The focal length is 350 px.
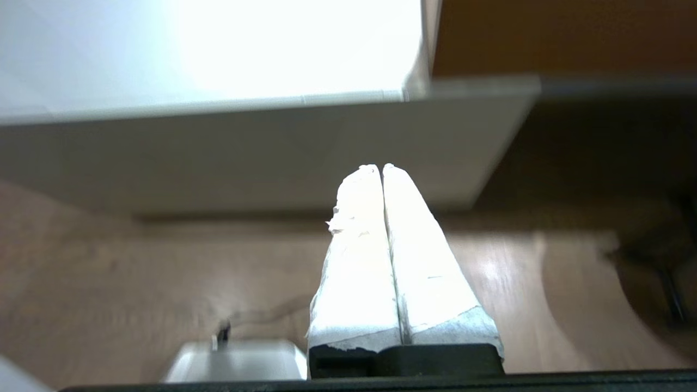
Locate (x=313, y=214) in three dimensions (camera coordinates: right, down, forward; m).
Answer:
(-0.121, 0.056, 1.073)

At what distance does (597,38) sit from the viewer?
0.41 meters

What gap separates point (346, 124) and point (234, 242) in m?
0.66

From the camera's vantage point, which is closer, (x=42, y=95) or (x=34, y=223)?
(x=42, y=95)

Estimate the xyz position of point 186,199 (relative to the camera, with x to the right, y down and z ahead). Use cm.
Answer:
(-43.6, 0.9, 91.9)

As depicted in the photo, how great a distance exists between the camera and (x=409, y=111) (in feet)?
1.81

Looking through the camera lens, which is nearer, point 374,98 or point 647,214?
point 374,98

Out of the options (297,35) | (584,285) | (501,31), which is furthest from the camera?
(584,285)

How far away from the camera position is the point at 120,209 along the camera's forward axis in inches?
39.07

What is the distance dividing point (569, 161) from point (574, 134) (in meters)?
0.10

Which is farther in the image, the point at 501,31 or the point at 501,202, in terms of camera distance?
the point at 501,202

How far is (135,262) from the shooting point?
109.6 centimetres

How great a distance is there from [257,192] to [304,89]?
0.41m

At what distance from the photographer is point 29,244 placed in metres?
1.17

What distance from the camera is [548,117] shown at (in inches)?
44.13

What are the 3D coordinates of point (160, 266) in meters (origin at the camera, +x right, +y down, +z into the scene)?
(-0.595, 0.217, 1.082)

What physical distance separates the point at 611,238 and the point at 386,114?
0.81m

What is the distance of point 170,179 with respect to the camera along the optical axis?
2.643 feet

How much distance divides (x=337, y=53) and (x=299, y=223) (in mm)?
633

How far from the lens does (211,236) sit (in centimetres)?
110.0

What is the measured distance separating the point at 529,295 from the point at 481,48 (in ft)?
2.42

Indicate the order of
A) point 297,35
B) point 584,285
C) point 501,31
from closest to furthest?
point 501,31 < point 297,35 < point 584,285

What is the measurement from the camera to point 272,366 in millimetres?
709
